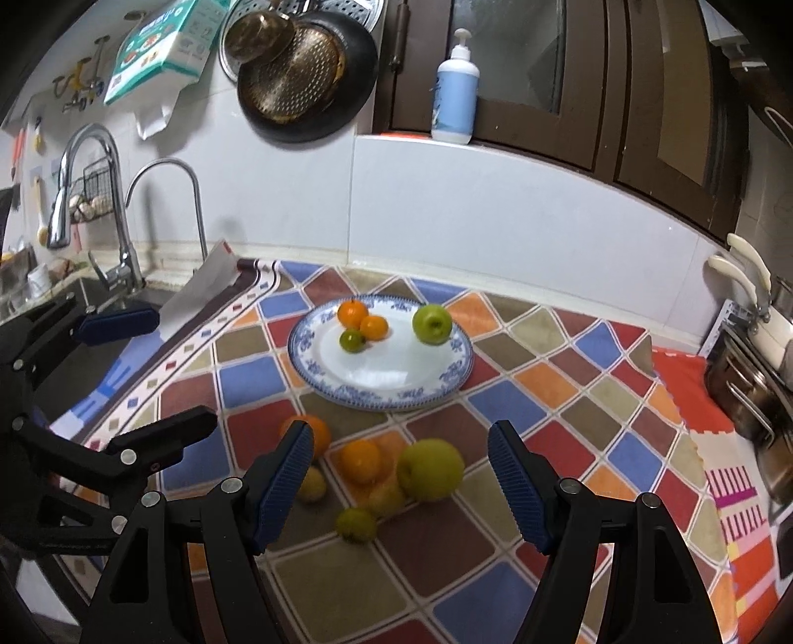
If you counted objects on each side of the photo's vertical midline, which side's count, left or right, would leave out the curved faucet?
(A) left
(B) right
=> B
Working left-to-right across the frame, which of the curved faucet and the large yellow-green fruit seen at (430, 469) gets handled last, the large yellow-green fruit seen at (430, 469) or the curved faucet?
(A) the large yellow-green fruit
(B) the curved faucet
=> A
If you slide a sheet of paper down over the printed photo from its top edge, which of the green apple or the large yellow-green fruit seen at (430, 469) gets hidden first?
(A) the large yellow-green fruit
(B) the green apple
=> B
